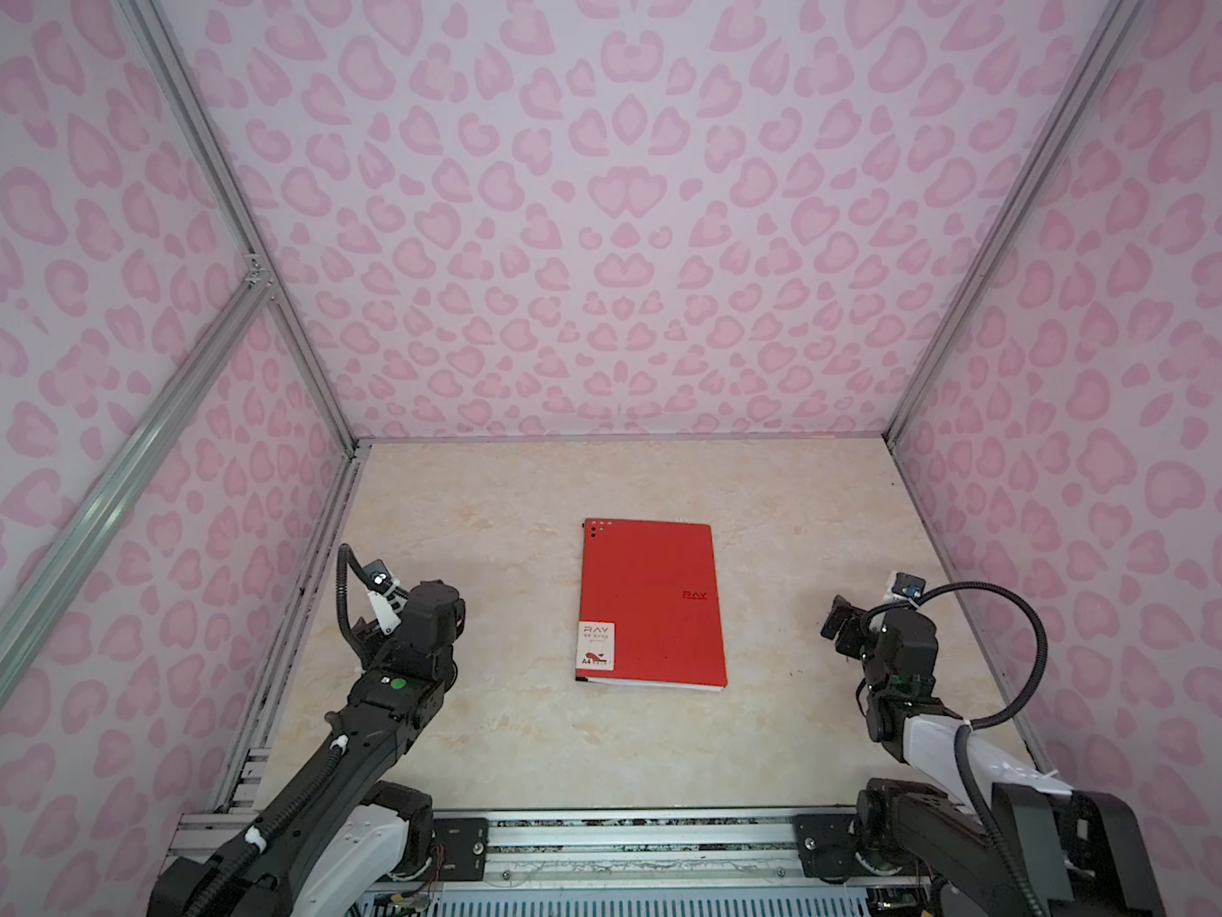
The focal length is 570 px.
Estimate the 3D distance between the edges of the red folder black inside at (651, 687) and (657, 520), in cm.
30.9
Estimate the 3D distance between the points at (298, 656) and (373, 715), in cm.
46.7
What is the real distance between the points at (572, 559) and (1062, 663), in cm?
76.6
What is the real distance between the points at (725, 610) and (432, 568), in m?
0.524
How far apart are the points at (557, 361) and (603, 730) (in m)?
0.672
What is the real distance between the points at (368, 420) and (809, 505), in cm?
93.7
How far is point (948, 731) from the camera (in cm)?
58.4
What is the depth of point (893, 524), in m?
1.093
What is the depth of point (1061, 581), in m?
0.844
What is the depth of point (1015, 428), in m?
0.931
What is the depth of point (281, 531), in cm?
104.5
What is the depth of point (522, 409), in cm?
121.3
